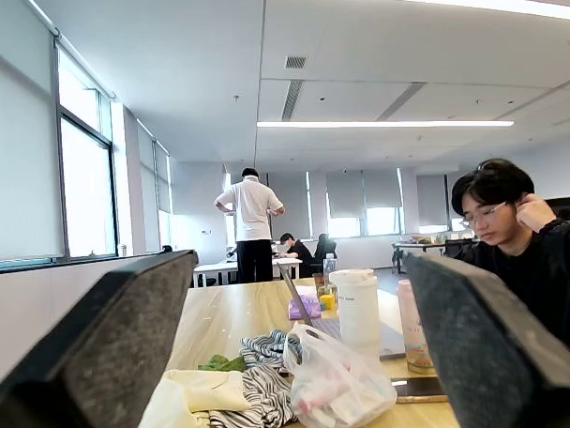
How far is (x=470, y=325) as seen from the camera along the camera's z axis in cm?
5.9

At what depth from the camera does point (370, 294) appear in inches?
21.48

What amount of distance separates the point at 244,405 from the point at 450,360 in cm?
38.1

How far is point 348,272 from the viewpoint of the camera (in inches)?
22.35

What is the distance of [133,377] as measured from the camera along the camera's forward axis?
2.38 inches

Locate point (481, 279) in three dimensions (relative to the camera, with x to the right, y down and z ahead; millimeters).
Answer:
(44, 15, 62)

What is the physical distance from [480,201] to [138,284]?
98.4cm

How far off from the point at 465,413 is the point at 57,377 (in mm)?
79

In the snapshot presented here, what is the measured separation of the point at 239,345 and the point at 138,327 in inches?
26.23

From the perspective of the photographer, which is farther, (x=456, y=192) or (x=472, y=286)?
(x=456, y=192)

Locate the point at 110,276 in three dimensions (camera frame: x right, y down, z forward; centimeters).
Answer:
(-3.9, 1.4, 6.4)

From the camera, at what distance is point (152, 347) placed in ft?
0.222

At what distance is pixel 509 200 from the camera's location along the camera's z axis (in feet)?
2.637

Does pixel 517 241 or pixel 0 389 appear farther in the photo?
pixel 517 241

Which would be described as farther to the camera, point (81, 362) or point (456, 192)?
point (456, 192)

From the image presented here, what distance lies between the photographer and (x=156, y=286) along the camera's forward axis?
0.232ft

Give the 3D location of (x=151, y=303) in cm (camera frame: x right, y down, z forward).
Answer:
(-3.2, 2.2, 6.8)

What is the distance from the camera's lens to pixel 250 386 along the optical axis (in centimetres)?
42.3

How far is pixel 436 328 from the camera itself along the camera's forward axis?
0.232 ft
